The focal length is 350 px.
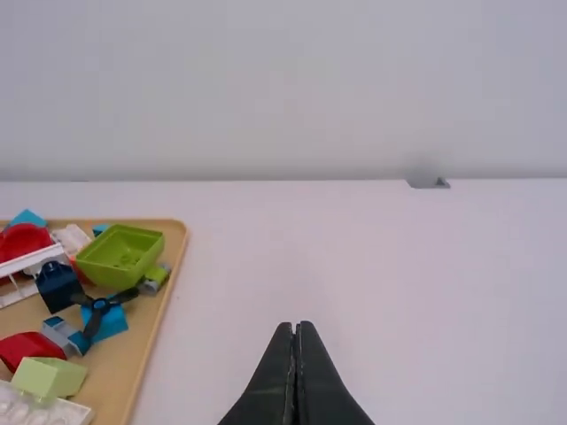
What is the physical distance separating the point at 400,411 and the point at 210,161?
45.4 centimetres

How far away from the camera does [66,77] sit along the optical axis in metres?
0.50

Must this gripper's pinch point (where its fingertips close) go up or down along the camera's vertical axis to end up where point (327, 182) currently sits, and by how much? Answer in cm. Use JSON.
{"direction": "up", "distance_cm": 8.8}

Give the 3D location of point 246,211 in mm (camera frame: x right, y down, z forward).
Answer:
(-63, -7, 488)

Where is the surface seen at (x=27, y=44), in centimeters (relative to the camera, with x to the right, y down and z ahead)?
(-36.3, -23.6, 47.3)

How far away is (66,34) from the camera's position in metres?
0.47

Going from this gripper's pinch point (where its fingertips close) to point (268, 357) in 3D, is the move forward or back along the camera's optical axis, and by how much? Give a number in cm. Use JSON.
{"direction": "back", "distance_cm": 2.3}

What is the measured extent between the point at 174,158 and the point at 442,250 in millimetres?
431

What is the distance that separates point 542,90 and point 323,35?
357 millimetres

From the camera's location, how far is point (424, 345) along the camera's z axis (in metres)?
0.31

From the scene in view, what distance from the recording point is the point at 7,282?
0.35m

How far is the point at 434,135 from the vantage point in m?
0.57

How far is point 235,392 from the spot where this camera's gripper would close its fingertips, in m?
0.21

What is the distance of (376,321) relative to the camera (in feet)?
1.08

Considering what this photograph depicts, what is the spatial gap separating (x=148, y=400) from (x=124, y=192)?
35.0 cm

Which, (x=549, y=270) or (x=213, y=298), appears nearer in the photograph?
(x=213, y=298)

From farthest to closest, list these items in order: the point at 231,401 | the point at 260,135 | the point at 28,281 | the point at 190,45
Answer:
1. the point at 260,135
2. the point at 190,45
3. the point at 28,281
4. the point at 231,401

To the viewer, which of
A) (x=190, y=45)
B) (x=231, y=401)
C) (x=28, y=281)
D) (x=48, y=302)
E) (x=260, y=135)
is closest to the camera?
(x=231, y=401)

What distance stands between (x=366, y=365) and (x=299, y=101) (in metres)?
0.39

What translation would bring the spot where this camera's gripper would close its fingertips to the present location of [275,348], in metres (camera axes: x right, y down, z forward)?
(-0.004, -0.005, -0.019)

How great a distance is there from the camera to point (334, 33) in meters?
0.48

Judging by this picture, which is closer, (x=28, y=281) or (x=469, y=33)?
(x=28, y=281)

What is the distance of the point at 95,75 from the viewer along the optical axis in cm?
49.9

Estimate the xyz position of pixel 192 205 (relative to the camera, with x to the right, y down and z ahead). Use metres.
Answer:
(-0.142, -0.014, 0.498)

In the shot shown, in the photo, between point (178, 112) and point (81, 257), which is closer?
point (81, 257)

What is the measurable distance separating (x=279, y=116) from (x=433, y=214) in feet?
0.90

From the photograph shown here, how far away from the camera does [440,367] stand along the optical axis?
0.29 metres
